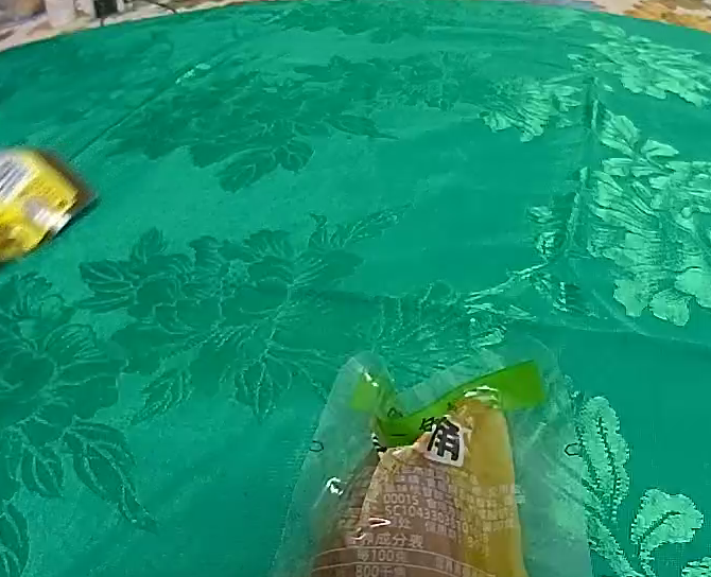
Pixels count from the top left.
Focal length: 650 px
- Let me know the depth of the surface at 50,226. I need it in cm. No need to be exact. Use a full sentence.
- The image puts the surface at 50,226 at a depth of 24 cm.
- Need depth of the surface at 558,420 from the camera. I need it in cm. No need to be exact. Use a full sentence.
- The z-distance from the camera to the surface at 558,420 is 15 cm.
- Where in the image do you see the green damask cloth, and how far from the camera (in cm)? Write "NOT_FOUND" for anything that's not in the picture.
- 660,202, 22 cm
